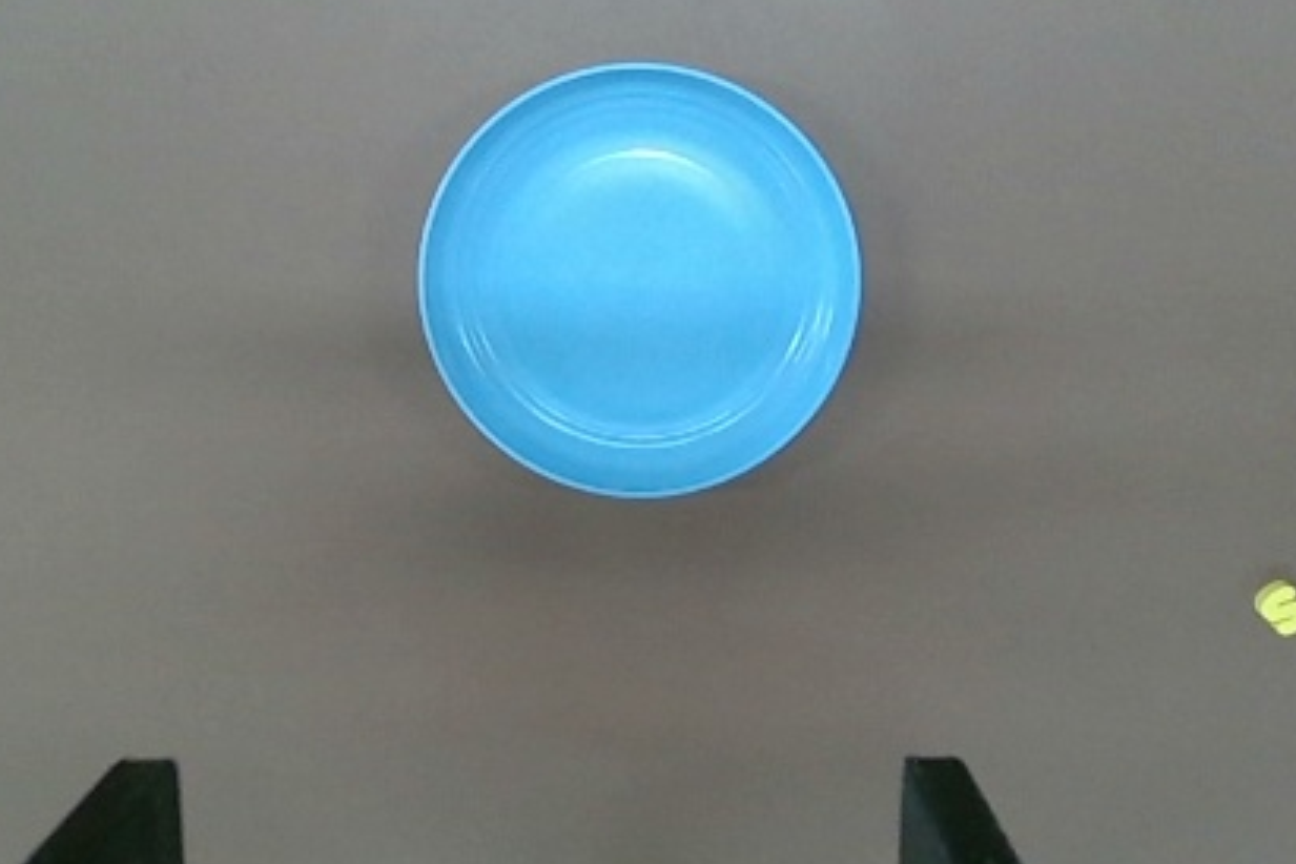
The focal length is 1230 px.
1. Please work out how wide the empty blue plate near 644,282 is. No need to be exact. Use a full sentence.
The estimated width of the empty blue plate near 644,282 is 20 cm.
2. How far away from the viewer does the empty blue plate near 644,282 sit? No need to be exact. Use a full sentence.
The distance between the lens and the empty blue plate near 644,282 is 57 cm.
